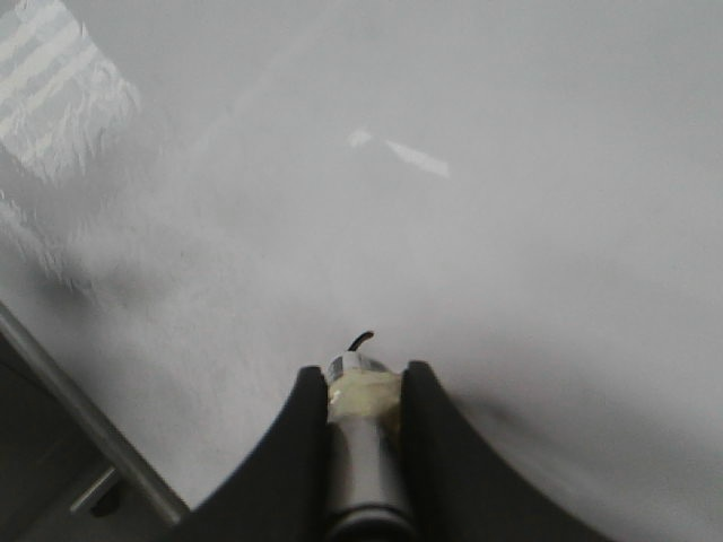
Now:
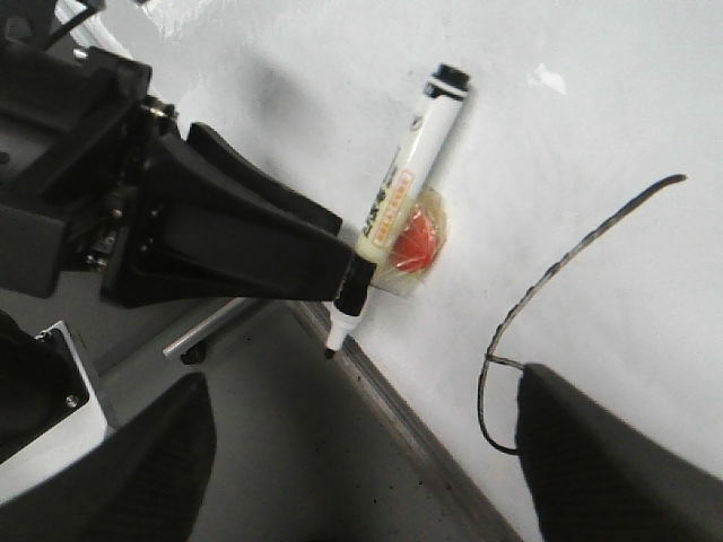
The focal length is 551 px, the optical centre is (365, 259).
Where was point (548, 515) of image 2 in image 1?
on the gripper
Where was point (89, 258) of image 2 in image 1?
moved
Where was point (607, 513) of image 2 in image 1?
on the gripper
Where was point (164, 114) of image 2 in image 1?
out of view
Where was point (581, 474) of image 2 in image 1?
on the gripper
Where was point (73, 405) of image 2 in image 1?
out of view
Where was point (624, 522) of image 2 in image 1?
on the gripper
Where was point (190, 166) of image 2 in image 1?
out of view
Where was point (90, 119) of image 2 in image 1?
out of view
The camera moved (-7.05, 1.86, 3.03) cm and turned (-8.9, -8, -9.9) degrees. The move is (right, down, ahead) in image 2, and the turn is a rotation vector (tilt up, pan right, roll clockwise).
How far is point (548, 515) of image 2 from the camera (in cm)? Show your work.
Match in image 1: it moves with the camera, so can't triangulate
Depth ≈ 10.1 cm
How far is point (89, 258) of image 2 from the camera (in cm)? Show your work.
Match in image 1: it moved, so can't triangulate
Depth ≈ 17.7 cm
